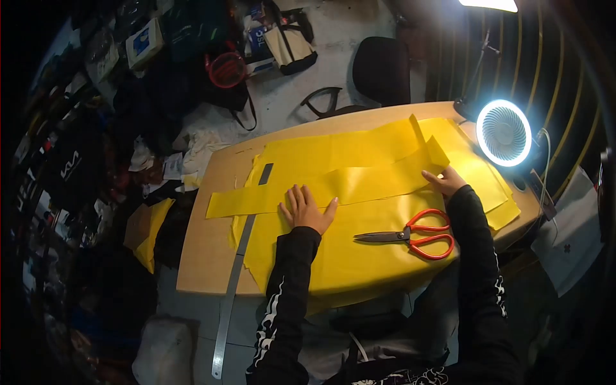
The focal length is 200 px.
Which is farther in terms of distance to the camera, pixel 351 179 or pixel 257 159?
pixel 257 159

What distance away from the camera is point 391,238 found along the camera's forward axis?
1.229 feet

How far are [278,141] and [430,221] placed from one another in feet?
1.784

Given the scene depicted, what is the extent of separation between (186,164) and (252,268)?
1209mm

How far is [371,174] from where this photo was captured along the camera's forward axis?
18.72 inches

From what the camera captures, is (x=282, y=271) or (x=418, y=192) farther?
(x=418, y=192)

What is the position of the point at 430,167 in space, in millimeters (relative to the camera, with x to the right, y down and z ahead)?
(284, -72, 412)

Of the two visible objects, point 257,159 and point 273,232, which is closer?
point 273,232

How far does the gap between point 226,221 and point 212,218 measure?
0.056 m

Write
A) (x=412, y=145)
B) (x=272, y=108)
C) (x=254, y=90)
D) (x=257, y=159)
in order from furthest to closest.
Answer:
(x=272, y=108) > (x=254, y=90) > (x=257, y=159) > (x=412, y=145)

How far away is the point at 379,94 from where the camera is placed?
1033mm

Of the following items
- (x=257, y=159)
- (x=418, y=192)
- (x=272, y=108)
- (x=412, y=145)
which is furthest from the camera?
(x=272, y=108)

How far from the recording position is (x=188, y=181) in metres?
1.297

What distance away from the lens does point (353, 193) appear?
464mm

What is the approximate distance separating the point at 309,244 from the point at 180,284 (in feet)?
1.306

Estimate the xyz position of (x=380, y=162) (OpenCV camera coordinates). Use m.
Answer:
(0.175, -0.091, 0.483)

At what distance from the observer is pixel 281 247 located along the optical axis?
40.5 centimetres

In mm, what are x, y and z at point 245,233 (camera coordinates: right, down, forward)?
(-168, 92, 473)

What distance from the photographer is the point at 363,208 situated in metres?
0.437

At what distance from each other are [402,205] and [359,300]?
0.319 meters

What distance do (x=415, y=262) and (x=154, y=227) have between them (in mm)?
1448

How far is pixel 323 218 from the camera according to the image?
425 mm

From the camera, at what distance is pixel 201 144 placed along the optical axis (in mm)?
1345
